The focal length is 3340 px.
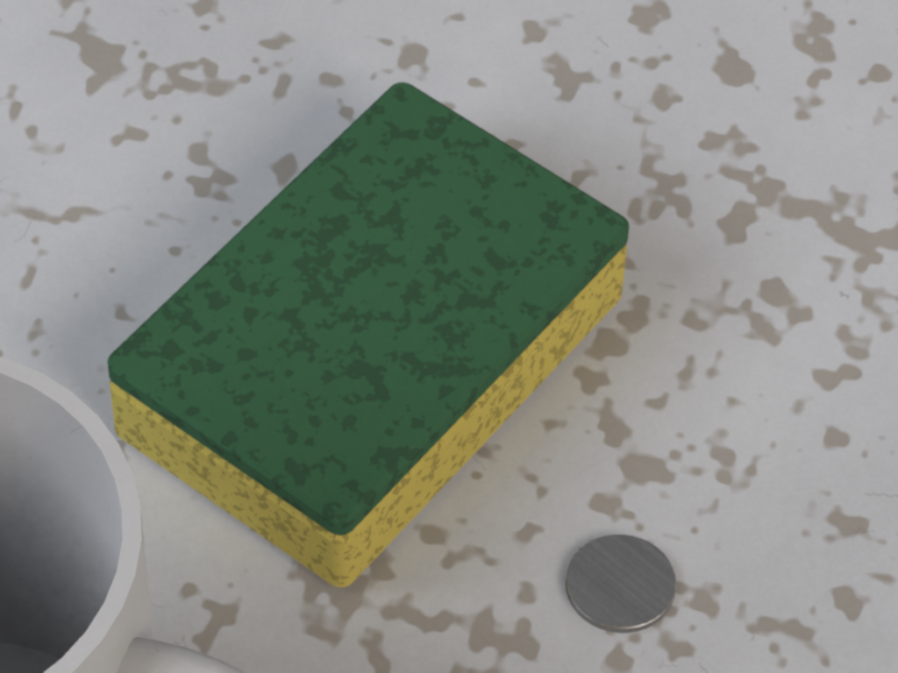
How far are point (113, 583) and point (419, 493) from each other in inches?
4.79

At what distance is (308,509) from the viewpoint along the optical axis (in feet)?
2.006

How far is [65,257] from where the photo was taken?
672mm

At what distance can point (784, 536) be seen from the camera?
637 millimetres

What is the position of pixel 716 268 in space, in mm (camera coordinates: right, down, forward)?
(54, -14, 674)

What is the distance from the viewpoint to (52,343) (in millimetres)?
660

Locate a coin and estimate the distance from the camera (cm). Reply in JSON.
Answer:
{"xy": [621, 584], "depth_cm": 62.8}

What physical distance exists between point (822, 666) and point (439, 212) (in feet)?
0.376

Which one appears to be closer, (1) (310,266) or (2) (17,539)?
(2) (17,539)

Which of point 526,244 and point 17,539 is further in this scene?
point 526,244

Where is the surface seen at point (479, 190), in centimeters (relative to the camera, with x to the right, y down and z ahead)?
(0.6, -2.8, 65.2)

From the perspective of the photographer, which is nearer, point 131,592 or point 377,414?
point 131,592

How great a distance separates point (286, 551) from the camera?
24.80 inches

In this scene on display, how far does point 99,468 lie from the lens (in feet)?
1.770

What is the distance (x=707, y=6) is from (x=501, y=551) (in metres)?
0.145

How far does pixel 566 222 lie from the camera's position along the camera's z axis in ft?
2.127

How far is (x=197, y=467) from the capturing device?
0.631 meters

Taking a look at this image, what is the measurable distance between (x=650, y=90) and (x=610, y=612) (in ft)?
0.423
